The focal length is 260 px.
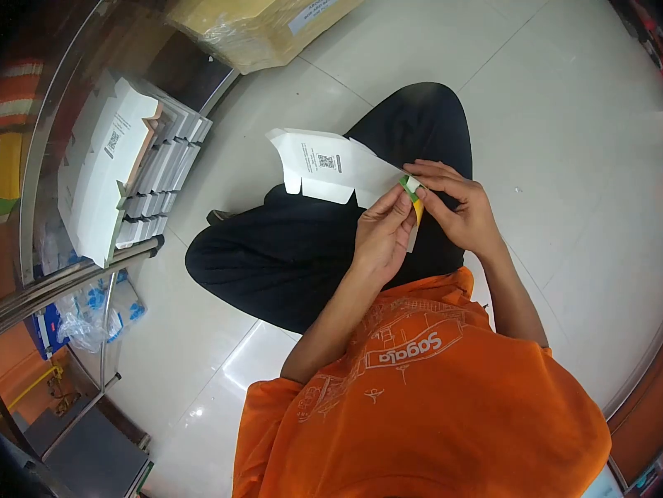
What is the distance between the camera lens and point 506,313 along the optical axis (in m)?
0.281

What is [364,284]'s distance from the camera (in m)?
0.319

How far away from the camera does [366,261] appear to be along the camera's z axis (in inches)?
12.18

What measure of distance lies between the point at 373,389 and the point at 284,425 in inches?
4.59

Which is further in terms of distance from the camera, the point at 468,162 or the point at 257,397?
the point at 468,162

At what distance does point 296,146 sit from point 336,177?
3.63 inches

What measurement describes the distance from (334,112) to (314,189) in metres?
0.211

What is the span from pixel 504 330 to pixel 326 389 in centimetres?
27.0

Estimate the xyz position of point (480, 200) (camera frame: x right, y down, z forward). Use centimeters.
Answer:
(16.6, -5.4, 24.4)

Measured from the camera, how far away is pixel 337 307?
329 millimetres

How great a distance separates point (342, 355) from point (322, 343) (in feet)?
0.134

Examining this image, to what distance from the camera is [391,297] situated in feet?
1.383

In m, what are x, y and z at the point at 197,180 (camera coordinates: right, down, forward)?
(-0.367, -0.188, 0.608)

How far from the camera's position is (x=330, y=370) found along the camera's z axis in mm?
332

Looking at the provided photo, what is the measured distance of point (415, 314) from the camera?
0.955 feet

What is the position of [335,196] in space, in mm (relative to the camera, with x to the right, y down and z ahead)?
(8, -99, 473)

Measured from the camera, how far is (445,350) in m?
0.223

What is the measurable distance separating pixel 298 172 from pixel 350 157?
12.0 cm

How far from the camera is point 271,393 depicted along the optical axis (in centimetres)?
32.0
